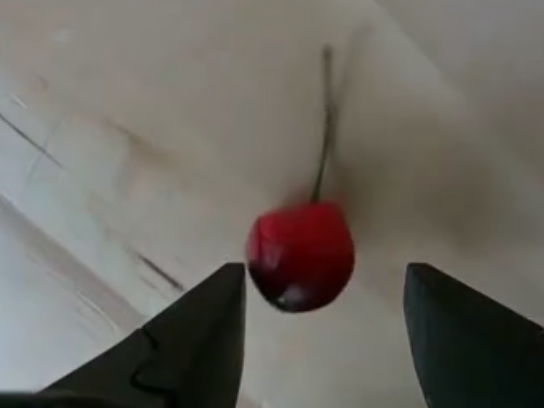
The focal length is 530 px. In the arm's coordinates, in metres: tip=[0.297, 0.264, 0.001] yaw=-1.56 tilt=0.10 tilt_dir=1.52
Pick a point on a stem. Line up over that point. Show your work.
Stem: at (328, 52)
Where the gripper would land: (336, 290)
Error right in the picture ≈ -0.002 m
Error up in the picture ≈ 0.047 m
Picture right, in the arm's axes = (cos(yaw), sin(yaw)) = (cos(-1.56), sin(-1.56)) = (0.011, -1.000)
Picture up, in the arm's axes = (-sin(yaw), cos(yaw)) = (1.000, 0.011)
Move = error right × picture right + error up × picture up = -0.002 × (0.011, -1.000) + 0.047 × (1.000, 0.011) = (0.047, 0.003) m
New position = tip + move = (0.297, 0.264) + (0.047, 0.003) = (0.344, 0.267) m
Length of the move = √(0.047² + 0.003²) = 0.047 m
Lined up to begin with (within 0.02 m)? 0.047 ≥ 0.02, so no
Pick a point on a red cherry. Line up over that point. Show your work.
Red cherry: at (301, 250)
Where the gripper would land: (336, 290)
Error right in the picture ≈ -0.007 m
Error up in the picture ≈ 0.010 m
Picture right, in the arm's axes = (cos(yaw), sin(yaw)) = (cos(-1.56), sin(-1.56)) = (0.011, -1.000)
Picture up, in the arm's axes = (-sin(yaw), cos(yaw)) = (1.000, 0.011)
Move = error right × picture right + error up × picture up = -0.007 × (0.011, -1.000) + 0.010 × (1.000, 0.011) = (0.010, 0.007) m
New position = tip + move = (0.297, 0.264) + (0.010, 0.007) = (0.307, 0.271) m
Length of the move = √(0.010² + 0.007²) = 0.012 m
Lined up to begin with (within 0.02 m)? 0.012 < 0.02, so yes
